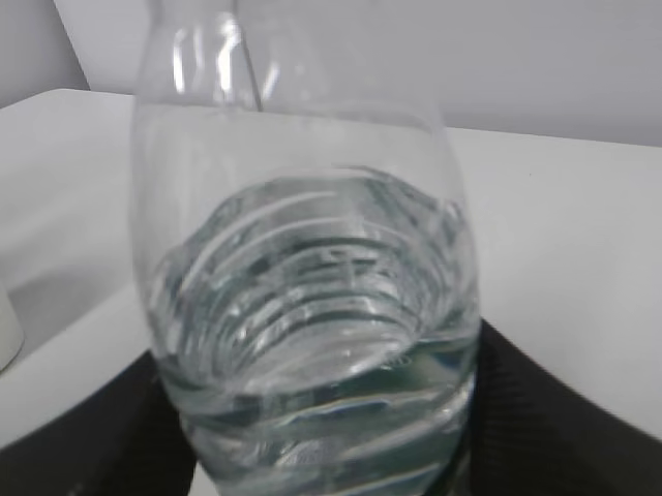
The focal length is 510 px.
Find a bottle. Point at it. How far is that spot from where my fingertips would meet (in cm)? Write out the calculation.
Where the fingertips would meet: pixel (328, 335), depth ≈ 12.1 cm
Bottle: pixel (291, 131), depth ≈ 41.9 cm
Ahead = object depth − fingertip depth = 41.9 − 12.1 = 29.8 cm
Right of the fingertips ≈ -3.4 cm
Down from the fingertips ≈ -10.6 cm
Distance = √(ahead² + right² + down²) = √(29.8² + (-3.4)² + (-10.6)²) = 31.8 cm
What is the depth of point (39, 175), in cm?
44.3
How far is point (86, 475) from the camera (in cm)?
6.3
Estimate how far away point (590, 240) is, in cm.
24.4
